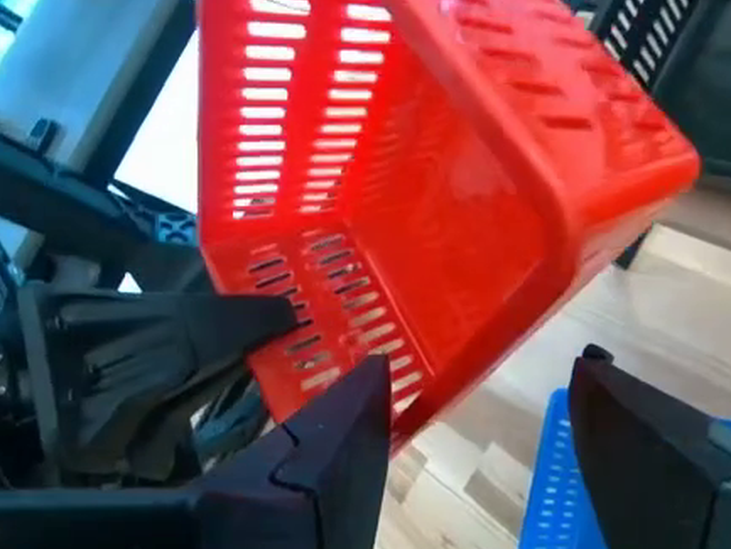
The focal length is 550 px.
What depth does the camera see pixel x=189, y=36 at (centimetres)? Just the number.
75.9
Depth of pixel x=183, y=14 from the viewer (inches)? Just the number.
29.1
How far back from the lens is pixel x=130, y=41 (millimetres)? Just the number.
745
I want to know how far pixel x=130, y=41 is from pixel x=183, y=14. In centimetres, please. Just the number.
7.6
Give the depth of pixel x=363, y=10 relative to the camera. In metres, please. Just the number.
0.159
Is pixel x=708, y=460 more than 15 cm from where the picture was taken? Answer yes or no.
No
